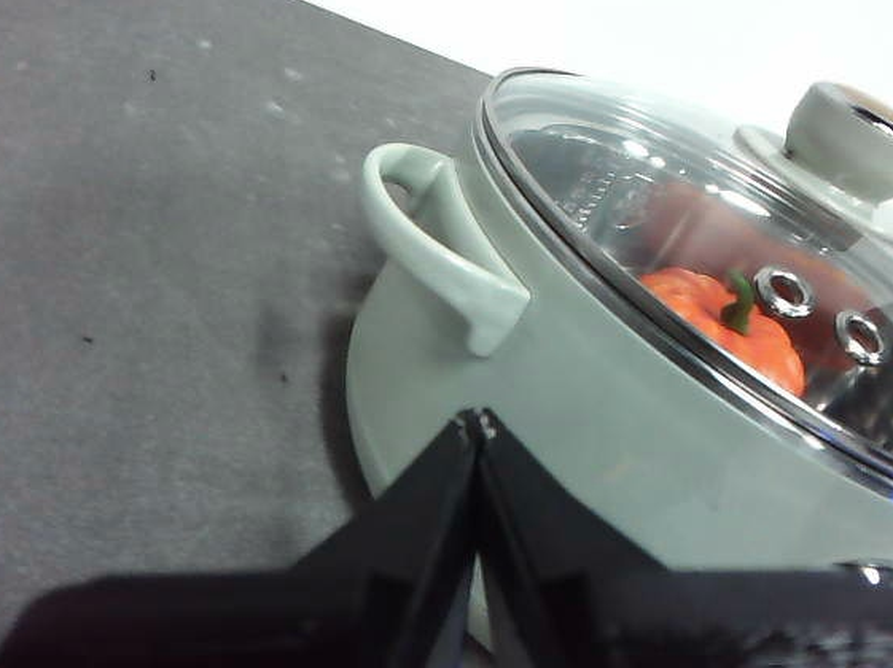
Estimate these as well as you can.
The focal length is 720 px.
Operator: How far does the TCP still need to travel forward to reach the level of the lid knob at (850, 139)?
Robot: About 11.6 cm.
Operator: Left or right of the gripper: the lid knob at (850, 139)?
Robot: Right.
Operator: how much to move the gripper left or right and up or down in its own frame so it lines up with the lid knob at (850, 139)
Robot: Right 11.8 cm, up 3.5 cm.
